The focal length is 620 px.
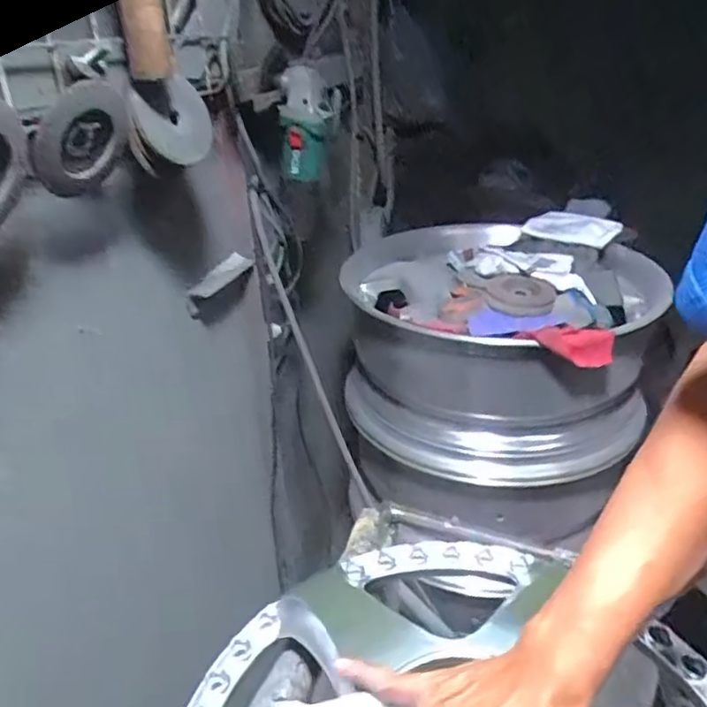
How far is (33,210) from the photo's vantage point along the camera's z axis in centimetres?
51.2

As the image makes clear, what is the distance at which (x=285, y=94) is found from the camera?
0.824 metres

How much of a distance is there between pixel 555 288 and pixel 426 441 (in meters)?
0.276

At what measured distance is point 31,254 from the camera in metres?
0.503

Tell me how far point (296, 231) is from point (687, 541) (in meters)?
0.668

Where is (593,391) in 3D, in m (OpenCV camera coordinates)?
(0.315, 0.051, 0.811)

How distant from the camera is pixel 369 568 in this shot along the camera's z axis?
0.576m

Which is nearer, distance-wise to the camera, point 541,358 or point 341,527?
point 541,358

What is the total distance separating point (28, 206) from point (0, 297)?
8.2 centimetres

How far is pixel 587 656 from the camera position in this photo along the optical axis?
0.359m

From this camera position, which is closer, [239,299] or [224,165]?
[224,165]

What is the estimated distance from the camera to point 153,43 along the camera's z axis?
1.625 ft

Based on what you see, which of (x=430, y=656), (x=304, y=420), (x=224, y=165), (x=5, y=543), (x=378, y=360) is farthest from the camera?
(x=304, y=420)

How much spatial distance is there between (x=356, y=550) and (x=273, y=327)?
1.223 ft

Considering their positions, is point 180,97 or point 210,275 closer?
point 180,97

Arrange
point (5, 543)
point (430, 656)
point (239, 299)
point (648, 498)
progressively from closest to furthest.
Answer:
point (648, 498)
point (430, 656)
point (5, 543)
point (239, 299)

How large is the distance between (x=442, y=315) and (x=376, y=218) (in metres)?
0.516

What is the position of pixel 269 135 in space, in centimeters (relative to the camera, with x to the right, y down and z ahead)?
(-10.6, -27.2, 77.1)

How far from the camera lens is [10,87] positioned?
428 millimetres

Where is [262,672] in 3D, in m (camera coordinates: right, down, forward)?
(-0.075, 0.260, 0.502)

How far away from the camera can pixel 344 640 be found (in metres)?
0.466

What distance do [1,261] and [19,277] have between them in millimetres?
21

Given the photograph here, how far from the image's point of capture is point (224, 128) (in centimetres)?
65.1
